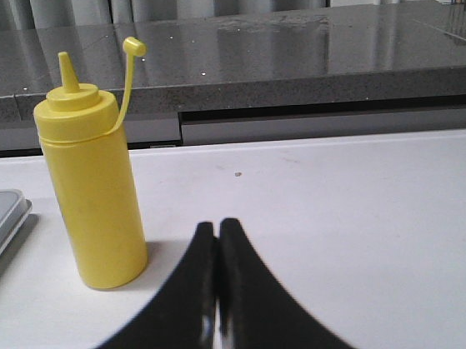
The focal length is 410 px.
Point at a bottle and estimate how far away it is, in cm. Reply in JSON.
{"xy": [91, 191], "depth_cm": 31.6}
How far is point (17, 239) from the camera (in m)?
0.438
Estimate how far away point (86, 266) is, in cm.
35.2
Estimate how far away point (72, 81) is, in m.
0.307
